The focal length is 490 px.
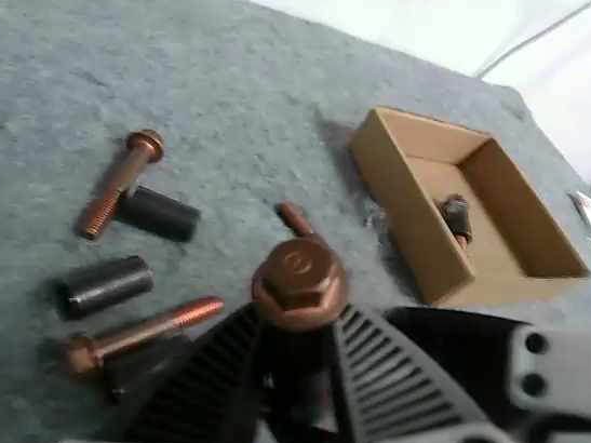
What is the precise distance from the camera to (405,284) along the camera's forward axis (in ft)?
0.924

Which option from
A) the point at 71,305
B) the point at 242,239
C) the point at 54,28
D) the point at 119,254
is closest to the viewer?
the point at 71,305

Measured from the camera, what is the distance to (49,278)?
0.615 ft

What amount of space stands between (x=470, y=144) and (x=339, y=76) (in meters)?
0.123

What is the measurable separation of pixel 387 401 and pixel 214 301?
135 mm

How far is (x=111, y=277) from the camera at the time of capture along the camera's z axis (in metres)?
0.188

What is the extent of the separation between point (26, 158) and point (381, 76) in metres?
0.295

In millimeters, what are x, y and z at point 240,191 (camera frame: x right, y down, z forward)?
(-29, -16, 261)

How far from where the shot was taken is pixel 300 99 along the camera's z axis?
337 millimetres

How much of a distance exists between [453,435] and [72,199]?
18.8 cm

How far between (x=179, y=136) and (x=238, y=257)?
76 mm

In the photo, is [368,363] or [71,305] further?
[71,305]

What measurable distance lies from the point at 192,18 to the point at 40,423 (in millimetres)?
263

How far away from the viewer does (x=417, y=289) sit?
0.934 ft

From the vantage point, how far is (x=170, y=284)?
0.688 feet

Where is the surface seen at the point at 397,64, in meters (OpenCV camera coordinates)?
(0.093, -0.144, 0.447)

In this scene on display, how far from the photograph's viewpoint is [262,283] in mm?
112

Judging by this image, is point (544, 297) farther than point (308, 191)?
Yes

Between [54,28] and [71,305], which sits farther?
[54,28]

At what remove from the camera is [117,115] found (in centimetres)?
25.1

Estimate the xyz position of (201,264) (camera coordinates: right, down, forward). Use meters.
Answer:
(-0.043, 0.019, 0.223)

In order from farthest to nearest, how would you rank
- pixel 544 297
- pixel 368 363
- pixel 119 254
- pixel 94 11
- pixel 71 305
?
pixel 544 297
pixel 94 11
pixel 119 254
pixel 71 305
pixel 368 363

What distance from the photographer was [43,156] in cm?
21.7
